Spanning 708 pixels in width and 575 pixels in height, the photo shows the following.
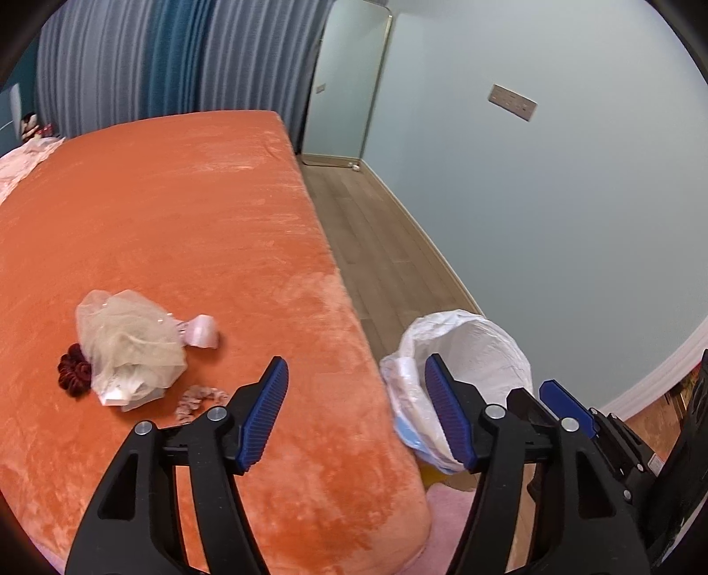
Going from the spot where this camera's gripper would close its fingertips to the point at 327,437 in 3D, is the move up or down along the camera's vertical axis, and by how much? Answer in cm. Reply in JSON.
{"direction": "down", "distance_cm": 13.8}

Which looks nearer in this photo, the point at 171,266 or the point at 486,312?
the point at 171,266

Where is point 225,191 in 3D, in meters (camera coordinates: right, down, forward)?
(-0.312, -0.232, 0.574)

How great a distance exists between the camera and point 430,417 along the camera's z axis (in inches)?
11.08

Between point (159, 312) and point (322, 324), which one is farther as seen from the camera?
point (322, 324)

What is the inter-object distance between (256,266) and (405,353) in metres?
0.278

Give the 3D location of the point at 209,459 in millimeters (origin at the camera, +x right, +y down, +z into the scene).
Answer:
(-40, 47, 56)

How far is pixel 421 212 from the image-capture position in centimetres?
148.8

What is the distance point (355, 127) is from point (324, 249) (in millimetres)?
1830

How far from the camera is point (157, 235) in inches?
16.85

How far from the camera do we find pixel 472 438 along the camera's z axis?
0.069 m

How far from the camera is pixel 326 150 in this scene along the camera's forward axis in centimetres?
198.2

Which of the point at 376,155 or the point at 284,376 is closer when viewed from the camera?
the point at 284,376

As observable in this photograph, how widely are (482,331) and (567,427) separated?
408mm

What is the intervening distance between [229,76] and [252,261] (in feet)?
5.719

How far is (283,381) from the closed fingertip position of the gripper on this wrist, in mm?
37

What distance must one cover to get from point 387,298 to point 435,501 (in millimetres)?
921

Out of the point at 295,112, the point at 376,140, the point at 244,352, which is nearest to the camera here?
the point at 244,352

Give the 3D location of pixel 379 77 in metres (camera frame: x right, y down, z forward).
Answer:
(0.190, -1.619, 1.640)

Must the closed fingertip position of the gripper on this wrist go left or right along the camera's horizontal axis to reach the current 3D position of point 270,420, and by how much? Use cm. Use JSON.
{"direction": "left", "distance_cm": 3.1}

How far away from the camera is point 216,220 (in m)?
0.496

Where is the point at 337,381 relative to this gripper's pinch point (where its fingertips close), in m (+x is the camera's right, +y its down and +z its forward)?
(-0.022, 0.086, 0.207)

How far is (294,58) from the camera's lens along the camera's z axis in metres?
1.330

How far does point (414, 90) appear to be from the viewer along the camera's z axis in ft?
4.407

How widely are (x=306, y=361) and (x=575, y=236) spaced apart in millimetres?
943

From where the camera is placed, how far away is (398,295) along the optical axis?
1.201m

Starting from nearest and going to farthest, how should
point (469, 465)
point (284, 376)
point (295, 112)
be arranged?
point (469, 465) → point (284, 376) → point (295, 112)
